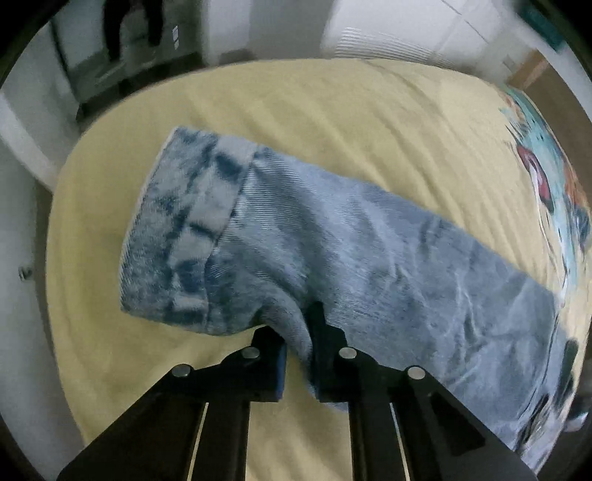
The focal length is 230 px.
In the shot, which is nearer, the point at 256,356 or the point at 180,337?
the point at 256,356

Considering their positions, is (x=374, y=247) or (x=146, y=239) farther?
(x=374, y=247)

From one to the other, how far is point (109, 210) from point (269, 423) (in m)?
0.199

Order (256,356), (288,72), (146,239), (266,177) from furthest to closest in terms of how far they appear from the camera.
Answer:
1. (288,72)
2. (266,177)
3. (146,239)
4. (256,356)

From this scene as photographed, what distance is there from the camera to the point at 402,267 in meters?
0.159

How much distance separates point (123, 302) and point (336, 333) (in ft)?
0.396

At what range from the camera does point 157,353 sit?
11.7 centimetres

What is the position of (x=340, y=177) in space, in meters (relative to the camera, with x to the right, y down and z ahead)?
(0.034, -0.057, 0.172)

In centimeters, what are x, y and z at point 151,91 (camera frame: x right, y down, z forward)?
(-17.1, -18.5, 17.5)

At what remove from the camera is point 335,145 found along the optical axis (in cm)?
18.9

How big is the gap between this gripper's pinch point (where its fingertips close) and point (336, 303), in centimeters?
2.5

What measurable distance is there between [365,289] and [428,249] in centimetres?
7.7

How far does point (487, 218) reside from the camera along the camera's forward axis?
213mm

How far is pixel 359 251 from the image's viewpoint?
15.1 centimetres

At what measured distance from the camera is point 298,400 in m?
0.127

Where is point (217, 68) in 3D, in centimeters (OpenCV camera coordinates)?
(-9.9, -22.3, 20.1)

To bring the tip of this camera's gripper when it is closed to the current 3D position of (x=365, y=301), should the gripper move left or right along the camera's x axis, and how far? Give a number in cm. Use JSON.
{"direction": "right", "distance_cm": 4.5}

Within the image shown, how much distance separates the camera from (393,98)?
0.796ft

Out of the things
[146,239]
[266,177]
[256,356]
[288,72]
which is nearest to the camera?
[256,356]

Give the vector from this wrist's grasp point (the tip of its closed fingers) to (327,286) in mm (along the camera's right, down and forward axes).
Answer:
(18, -12, 5)

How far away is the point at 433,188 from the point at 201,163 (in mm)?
215

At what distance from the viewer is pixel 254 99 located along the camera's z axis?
7.52 inches

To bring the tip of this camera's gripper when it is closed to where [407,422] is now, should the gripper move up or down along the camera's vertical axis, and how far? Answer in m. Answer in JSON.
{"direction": "down", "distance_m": 0.021}

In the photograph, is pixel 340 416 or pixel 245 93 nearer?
pixel 340 416

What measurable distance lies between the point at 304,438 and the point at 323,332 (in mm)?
102

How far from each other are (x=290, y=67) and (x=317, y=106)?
0.303 ft

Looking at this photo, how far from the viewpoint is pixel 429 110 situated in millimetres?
255
